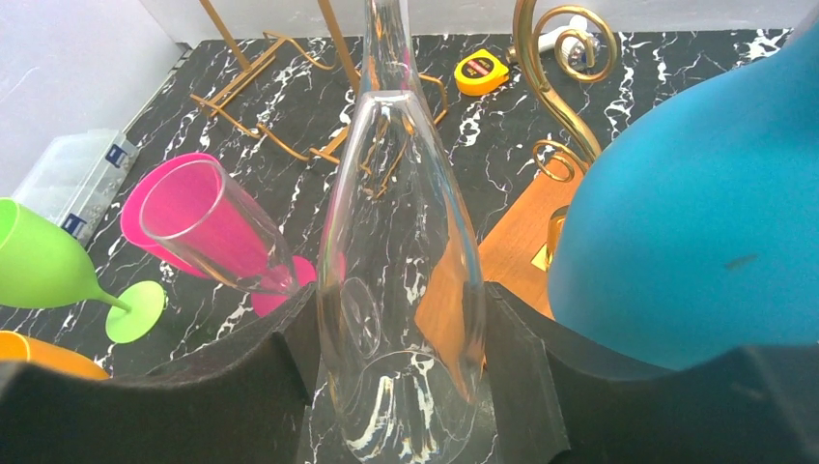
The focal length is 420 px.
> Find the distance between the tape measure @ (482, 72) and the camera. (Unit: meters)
0.504 meters
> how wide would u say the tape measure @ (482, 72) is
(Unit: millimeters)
59 millimeters
